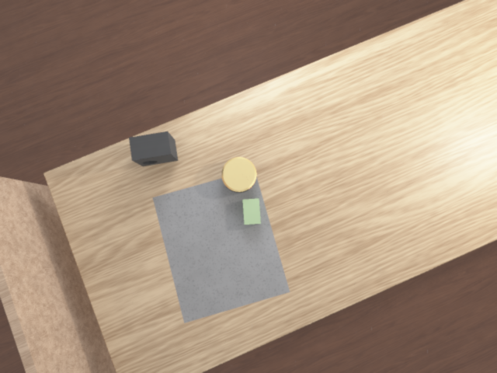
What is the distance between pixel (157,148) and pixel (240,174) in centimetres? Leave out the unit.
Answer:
20.2
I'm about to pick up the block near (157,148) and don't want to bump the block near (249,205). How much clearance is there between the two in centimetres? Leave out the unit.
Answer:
19.1
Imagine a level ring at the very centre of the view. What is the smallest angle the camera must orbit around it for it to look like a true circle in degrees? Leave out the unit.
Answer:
6
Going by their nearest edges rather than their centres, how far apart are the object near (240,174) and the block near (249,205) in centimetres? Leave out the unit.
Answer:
1.9
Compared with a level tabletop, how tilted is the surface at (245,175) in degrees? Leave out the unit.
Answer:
0
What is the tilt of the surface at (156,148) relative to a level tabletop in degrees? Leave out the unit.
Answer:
0
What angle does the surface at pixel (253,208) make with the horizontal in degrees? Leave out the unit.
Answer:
0
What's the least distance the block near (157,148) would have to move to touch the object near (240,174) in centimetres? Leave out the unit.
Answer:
11.7
